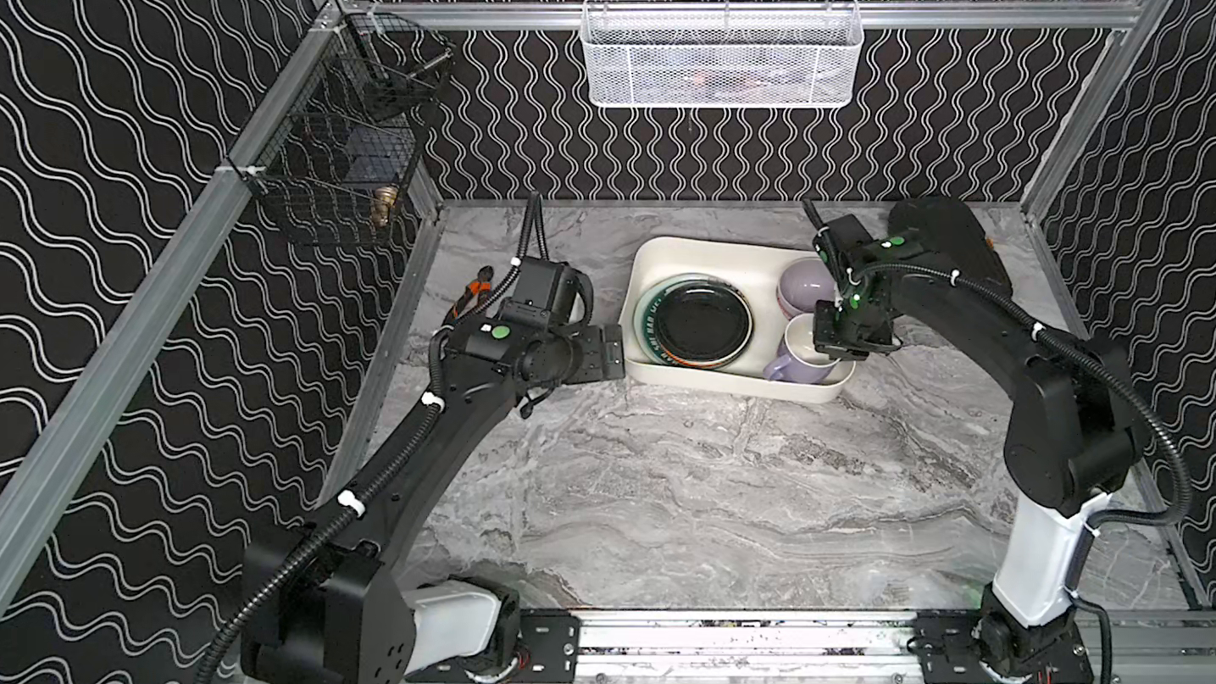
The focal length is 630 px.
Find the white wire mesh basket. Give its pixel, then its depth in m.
(799, 58), 0.963 m
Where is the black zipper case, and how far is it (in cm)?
(959, 229), 111.0 cm
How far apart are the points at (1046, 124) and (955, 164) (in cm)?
16.4
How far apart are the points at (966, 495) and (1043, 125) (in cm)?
66.5
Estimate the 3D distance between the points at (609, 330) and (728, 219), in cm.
51.2
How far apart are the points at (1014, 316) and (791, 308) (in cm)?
44.8
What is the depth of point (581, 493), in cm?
87.9
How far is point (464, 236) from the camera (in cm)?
117.8
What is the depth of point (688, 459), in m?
0.911
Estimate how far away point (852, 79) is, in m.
0.928
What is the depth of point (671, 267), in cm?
110.1
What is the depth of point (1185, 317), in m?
0.861
